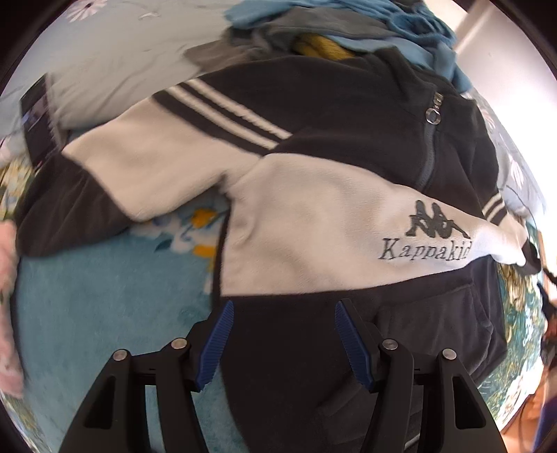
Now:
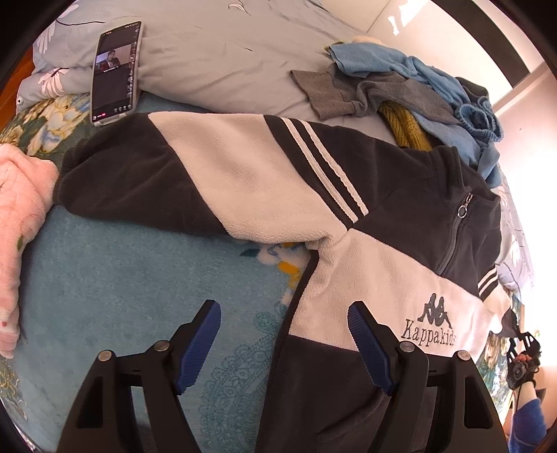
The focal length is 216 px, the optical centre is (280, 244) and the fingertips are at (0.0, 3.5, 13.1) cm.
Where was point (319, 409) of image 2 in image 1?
[305, 378]
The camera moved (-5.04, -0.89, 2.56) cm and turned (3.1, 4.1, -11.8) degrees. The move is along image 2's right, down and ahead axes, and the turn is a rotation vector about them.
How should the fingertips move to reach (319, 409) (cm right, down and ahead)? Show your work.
Match in image 1: (305, 378)
Lens distortion: too large to triangulate
Depth: about 16.5 cm
Right of the camera: about 3.8 cm
Down from the camera: about 16.2 cm
Offset = (right, down, depth) - fingertips = (3.8, 16.2, 16.5) - (0.0, 3.5, 13.1) = (3.8, 12.7, 3.4) cm
Is that point where the fingertips would close? no
